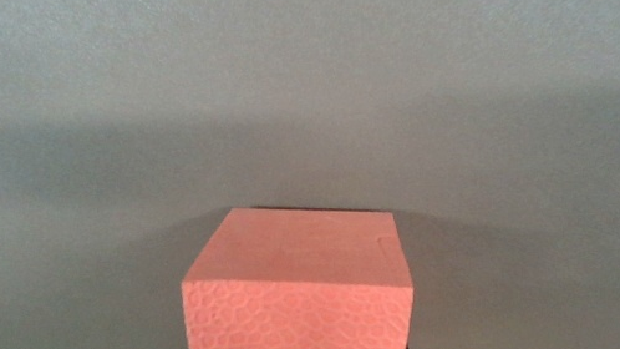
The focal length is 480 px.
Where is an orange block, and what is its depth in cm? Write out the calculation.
Position in the image: (296, 297)
Edge pixels: (189, 340), (407, 343)
Apparent span = sqrt((407 - 189)**2 + (343 - 340)**2) = 218 px
Physical span ~ 5.7 cm
Depth = focal length * physical span / apparent span = 480 * 5.7 / 218 = 12.6 cm
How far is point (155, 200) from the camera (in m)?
0.189
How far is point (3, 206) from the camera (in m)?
0.193
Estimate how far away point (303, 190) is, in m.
0.184
